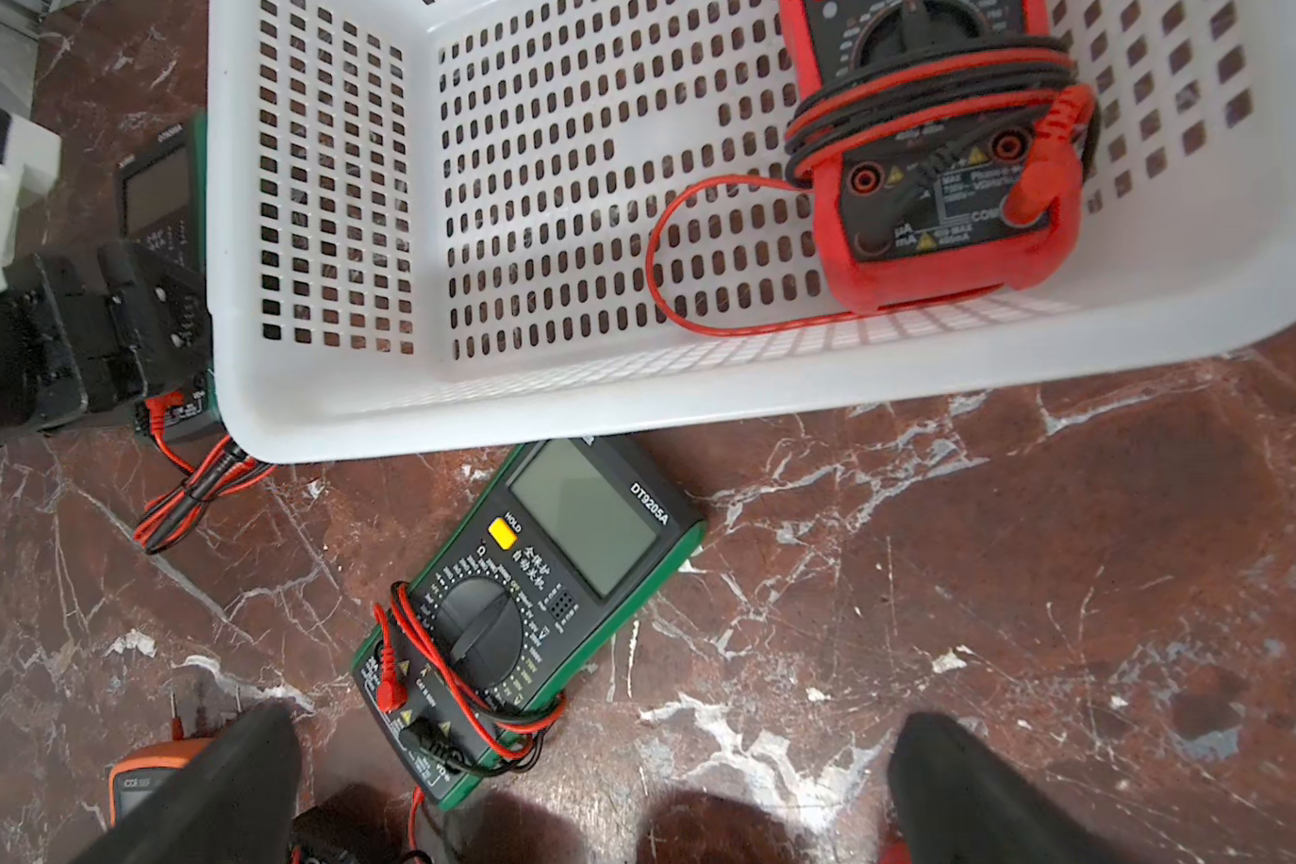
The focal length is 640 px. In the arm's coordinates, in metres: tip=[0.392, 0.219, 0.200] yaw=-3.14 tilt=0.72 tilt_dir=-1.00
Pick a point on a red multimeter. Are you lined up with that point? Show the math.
Red multimeter: at (920, 61)
Going straight down, the gripper lands at: (785, 562)
Error right in the image ≈ 0.055 m
Error up in the image ≈ 0.153 m
Image right, in the arm's axes = (cos(yaw), sin(yaw)) = (cos(-3.14), sin(-3.14)) = (-1.000, -0.002)
Image up, in the arm's axes = (-sin(yaw), cos(yaw)) = (0.002, -1.000)
Move = error right × image right + error up × image up = 0.055 × (-1.000, -0.002) + 0.153 × (0.002, -1.000) = (-0.055, -0.153) m
Goal = tip + move = (0.392, 0.219) + (-0.055, -0.153) = (0.337, 0.066) m
Distance to move = √((-0.055)² + (-0.153)²) = 0.163 m
Lined up (within 0.02 m)? 0.163 ≥ 0.02, so no
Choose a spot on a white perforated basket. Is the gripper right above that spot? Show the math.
White perforated basket: at (331, 178)
Going straight down, the gripper lands at: (785, 562)
Error right in the image ≈ -0.202 m
Error up in the image ≈ 0.166 m
Image right, in the arm's axes = (cos(yaw), sin(yaw)) = (cos(-3.14), sin(-3.14)) = (-1.000, -0.002)
Image up, in the arm's axes = (-sin(yaw), cos(yaw)) = (0.002, -1.000)
Move = error right × image right + error up × image up = -0.202 × (-1.000, -0.002) + 0.166 × (0.002, -1.000) = (0.202, -0.166) m
Goal = tip + move = (0.392, 0.219) + (0.202, -0.166) = (0.594, 0.053) m
Distance to move = √(0.202² + (-0.166)²) = 0.261 m
Lined up (within 0.02 m)? 0.261 ≥ 0.02, so no
